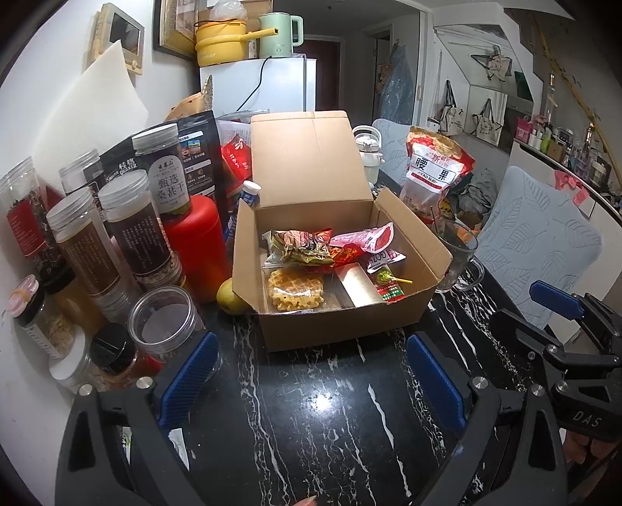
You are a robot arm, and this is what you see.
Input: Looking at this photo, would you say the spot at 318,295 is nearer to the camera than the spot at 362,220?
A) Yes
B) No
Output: A) Yes
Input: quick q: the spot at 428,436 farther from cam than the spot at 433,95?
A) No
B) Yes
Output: A) No
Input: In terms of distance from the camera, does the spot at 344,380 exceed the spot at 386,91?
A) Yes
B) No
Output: B) No
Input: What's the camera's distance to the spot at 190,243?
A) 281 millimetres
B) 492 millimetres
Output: A) 281 millimetres
